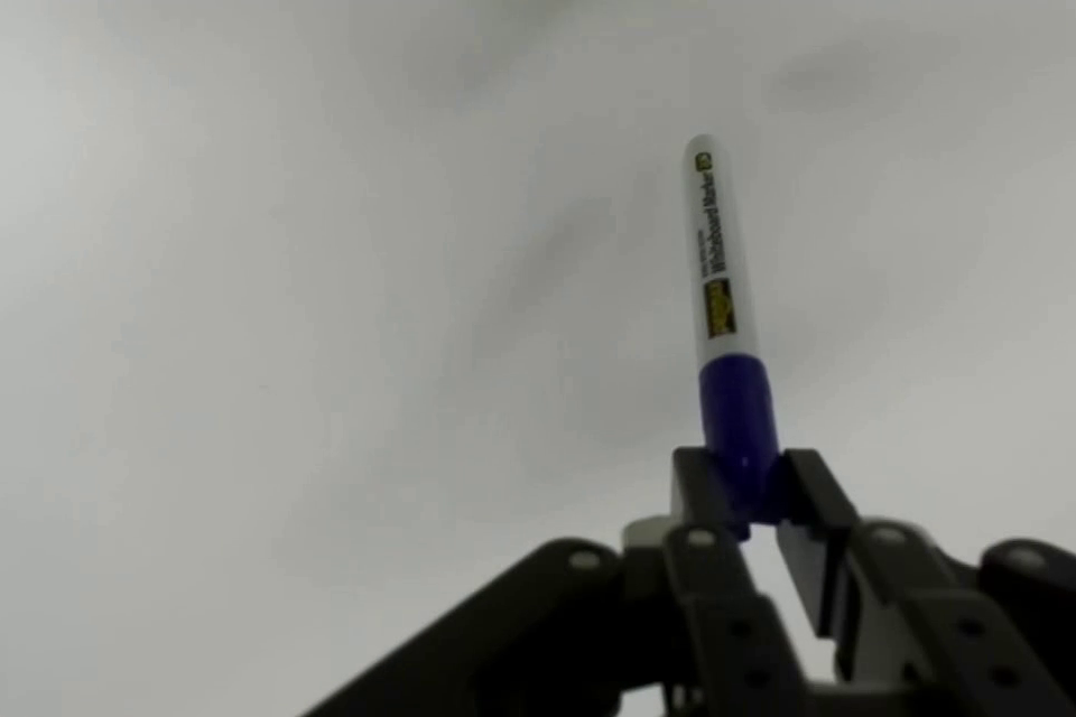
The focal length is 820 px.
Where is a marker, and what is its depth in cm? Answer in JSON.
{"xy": [736, 401], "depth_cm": 17.6}
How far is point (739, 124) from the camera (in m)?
0.302
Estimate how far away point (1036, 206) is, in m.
0.324
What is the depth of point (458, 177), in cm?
30.9
